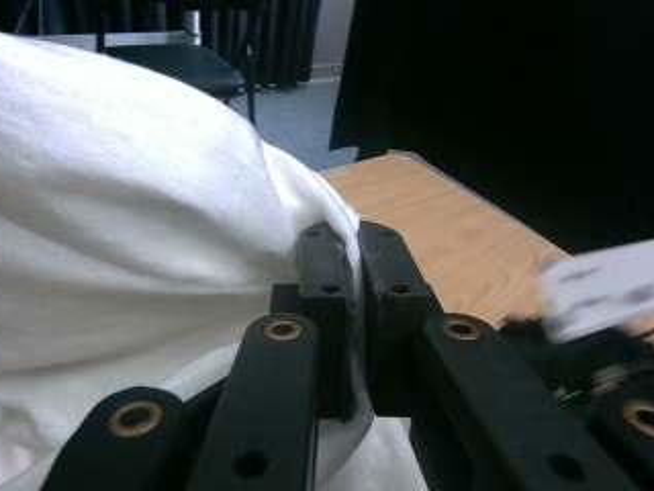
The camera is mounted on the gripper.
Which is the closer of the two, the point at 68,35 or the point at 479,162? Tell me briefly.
Looks like the point at 479,162.
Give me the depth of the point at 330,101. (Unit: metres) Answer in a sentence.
It's roughly 2.48 m from the lens.
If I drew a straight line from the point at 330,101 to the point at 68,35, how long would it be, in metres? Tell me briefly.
Estimated: 1.31 m.
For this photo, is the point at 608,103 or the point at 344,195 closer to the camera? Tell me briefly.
The point at 344,195, I think.
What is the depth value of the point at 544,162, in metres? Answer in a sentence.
The point at 544,162 sits about 1.12 m away.
